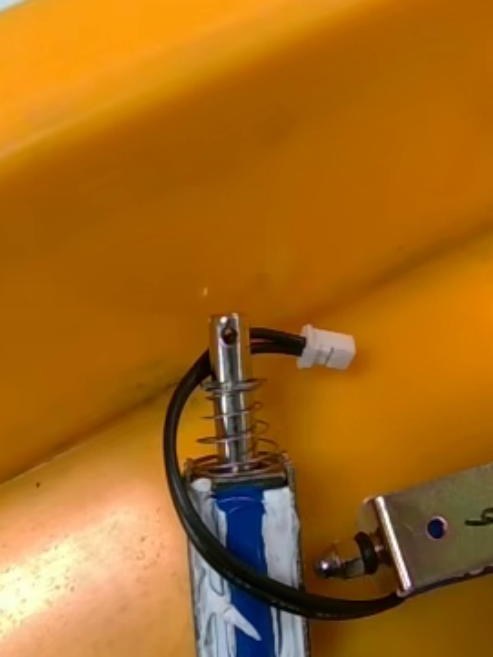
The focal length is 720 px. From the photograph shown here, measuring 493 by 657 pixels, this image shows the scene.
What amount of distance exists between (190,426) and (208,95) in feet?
0.215

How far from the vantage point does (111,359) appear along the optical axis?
0.099m

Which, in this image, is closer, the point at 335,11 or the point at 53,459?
the point at 335,11

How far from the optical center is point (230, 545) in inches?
3.82

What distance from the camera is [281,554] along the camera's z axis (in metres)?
0.097

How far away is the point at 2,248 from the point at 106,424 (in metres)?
0.056

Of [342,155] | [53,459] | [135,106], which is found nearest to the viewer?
[135,106]

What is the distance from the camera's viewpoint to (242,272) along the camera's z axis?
0.316 ft

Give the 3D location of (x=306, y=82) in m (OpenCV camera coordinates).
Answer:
(0.006, -0.023, 0.069)

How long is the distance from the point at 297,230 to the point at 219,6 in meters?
0.035

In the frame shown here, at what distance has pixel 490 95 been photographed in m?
0.088

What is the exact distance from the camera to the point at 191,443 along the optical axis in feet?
0.385

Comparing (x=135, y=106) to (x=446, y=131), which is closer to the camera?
(x=135, y=106)

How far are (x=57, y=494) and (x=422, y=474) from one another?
59mm

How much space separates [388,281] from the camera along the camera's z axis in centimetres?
12.5

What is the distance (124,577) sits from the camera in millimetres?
110

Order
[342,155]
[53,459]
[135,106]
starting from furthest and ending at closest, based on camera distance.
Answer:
[53,459]
[342,155]
[135,106]

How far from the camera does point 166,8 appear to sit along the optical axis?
63 millimetres

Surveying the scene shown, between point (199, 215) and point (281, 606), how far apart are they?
0.053 meters

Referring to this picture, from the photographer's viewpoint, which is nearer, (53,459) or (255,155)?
(255,155)

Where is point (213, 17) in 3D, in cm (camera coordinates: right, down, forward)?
(-0.3, -2.6, 6.3)

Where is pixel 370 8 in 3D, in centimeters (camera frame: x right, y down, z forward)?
(1.1, -2.9, 6.5)

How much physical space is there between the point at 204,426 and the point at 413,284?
4.4 centimetres
